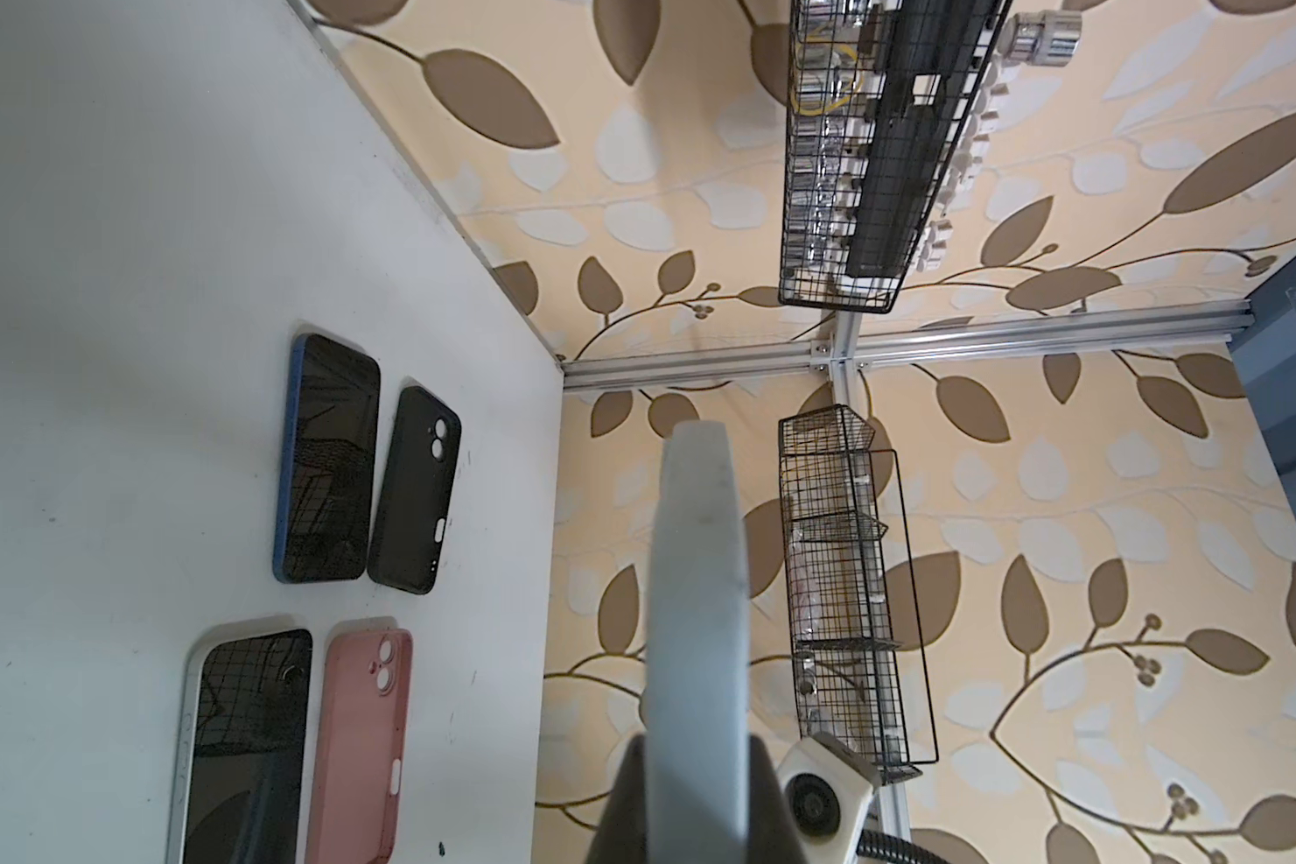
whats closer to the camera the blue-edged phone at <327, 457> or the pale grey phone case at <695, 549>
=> the pale grey phone case
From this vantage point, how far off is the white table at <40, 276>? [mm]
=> ~243 millimeters
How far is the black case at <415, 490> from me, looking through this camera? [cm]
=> ~47.5 centimeters
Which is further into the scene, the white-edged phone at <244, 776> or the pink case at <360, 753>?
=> the pink case
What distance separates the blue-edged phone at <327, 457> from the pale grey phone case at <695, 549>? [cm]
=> ~39.7 centimeters
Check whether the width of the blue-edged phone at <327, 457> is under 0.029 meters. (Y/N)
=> N
